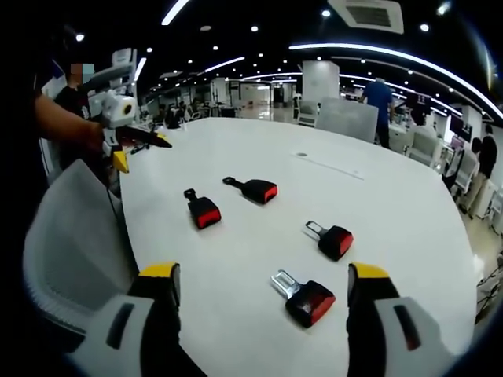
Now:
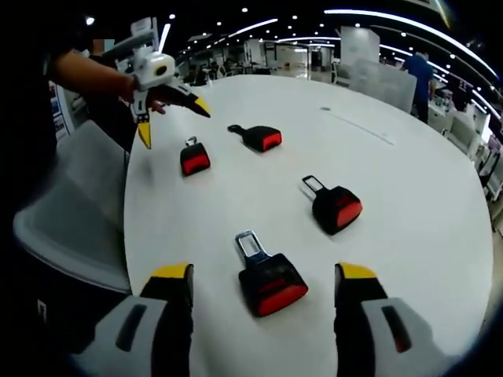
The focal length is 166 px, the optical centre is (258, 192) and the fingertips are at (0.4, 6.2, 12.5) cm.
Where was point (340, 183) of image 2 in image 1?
[334, 223]
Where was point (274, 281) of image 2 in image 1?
[314, 299]
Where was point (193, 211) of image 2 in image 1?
[222, 262]
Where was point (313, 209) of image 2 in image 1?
[319, 246]
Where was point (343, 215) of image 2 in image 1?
[343, 246]
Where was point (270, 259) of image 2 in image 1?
[304, 286]
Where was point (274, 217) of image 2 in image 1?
[292, 256]
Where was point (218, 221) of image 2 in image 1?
[248, 267]
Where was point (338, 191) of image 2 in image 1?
[334, 229]
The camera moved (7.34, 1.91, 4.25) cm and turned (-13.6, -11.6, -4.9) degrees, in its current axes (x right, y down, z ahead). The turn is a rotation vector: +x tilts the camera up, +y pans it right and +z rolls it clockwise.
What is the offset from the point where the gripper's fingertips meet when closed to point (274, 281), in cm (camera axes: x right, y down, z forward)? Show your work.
Same point in image 1: (314, 299)
Lens distortion: too large to triangulate
Depth ≈ 11.7 cm
Right of the camera ≈ 1.2 cm
Down from the camera ≈ 7.0 cm
Offset = (right, down, depth) - fingertips = (1.2, 7.0, 11.7) - (0.4, 6.2, 12.5) = (0.8, 0.8, -0.8) cm
Between the fingers? yes
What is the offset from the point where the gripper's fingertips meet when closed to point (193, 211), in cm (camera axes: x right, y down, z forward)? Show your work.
Same point in image 1: (222, 262)
Lens distortion: small
Without the rotation = (222, 262) rotated by (13.6, 11.6, 4.9) degrees = (254, 216)
Disparity in x = 254 - 193 = 61 px
Pixels from centre = 254 - 258 = -4 px
Depth = (focal length * move right - pixels from centre * move ahead) / disparity = (166 * 7.34 - (-4) * 4.25) / 61 = (1218.44 - (-17)) / 61 = 1235.44 / 61 = 20.3 cm
Right of the camera ≈ -8.4 cm
Down from the camera ≈ 2.5 cm
Offset = (right, down, depth) - fingertips = (-8.4, 2.5, 20.3) - (0.4, 6.2, 12.5) = (-8.8, -3.7, 7.8) cm
Between the fingers? no
